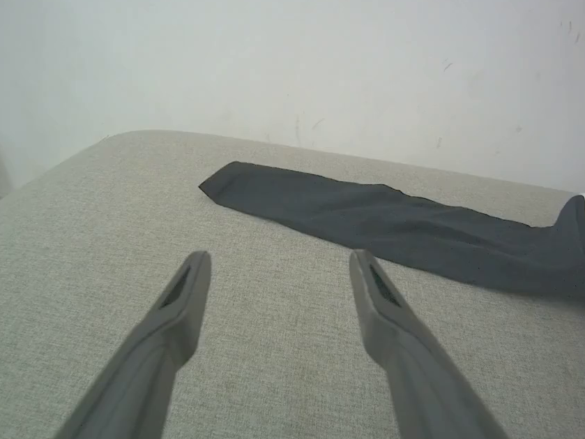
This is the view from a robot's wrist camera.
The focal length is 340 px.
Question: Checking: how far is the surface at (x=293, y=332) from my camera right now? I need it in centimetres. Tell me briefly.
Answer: The distance between the lens and the surface at (x=293, y=332) is 22.9 cm.

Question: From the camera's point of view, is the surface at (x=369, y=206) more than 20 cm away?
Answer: Yes.

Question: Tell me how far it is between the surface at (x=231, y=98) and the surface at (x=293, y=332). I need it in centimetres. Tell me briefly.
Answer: The surface at (x=293, y=332) lies at a distance from the surface at (x=231, y=98) of about 53.1 cm.

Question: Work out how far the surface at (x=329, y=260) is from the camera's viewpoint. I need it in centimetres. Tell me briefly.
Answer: The distance between the lens and the surface at (x=329, y=260) is 28.0 cm.

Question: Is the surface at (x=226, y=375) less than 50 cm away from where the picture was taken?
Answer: Yes.

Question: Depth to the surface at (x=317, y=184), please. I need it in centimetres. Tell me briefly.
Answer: The z-distance from the camera to the surface at (x=317, y=184) is 37.1 cm.

